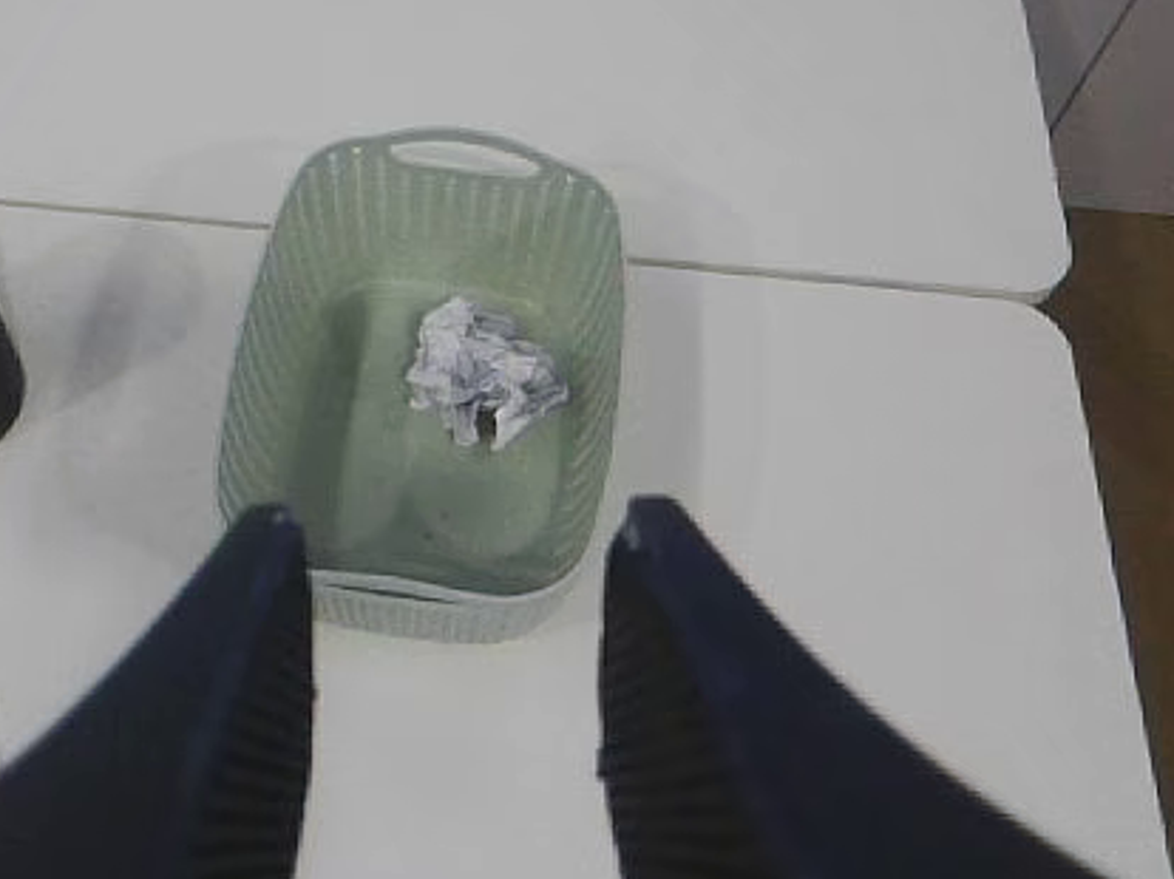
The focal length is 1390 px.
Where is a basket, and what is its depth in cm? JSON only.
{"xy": [290, 333], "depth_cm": 62.3}
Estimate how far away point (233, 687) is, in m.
0.09
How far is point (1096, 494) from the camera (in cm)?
64.3
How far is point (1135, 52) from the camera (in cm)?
137.3
